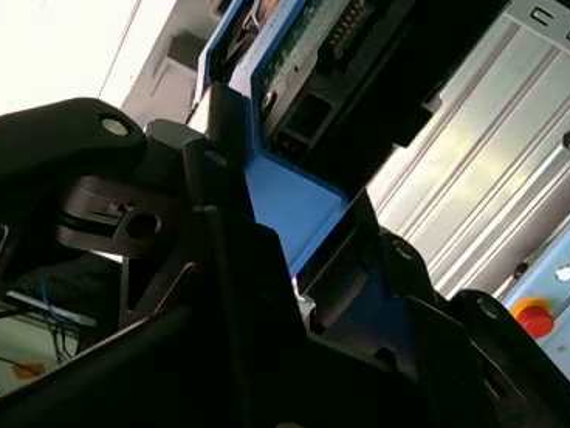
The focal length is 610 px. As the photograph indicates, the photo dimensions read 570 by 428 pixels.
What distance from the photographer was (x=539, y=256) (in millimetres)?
558

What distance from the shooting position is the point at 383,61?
0.117 meters

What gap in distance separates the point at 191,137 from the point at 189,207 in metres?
0.023

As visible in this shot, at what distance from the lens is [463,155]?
528mm

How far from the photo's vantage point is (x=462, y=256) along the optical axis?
1.929ft

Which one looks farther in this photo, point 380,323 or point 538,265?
point 538,265

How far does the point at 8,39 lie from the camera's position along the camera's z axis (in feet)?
1.452

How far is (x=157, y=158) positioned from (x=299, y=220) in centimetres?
3.6

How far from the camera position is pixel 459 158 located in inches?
20.86

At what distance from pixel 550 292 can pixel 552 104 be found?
0.169 metres

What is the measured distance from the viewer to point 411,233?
22.36 inches

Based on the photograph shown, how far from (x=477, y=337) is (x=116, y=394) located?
0.076 m

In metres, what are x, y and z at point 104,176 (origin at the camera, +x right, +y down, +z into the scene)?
(-0.030, -0.006, 0.100)

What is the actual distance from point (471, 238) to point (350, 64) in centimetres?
48.6

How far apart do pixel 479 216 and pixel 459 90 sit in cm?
12.6

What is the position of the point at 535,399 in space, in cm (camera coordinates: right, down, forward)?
(4.2, 3.1, 10.9)

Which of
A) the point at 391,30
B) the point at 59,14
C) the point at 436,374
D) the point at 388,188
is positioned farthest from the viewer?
the point at 388,188

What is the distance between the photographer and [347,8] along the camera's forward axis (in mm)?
117

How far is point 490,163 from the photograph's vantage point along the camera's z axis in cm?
53.4

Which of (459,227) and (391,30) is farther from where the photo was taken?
(459,227)

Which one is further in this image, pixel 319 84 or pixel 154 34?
pixel 154 34

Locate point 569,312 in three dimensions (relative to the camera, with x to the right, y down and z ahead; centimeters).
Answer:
(25.9, 8.9, 58.7)

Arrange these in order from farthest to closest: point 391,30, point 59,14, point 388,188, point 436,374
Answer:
point 388,188, point 59,14, point 391,30, point 436,374
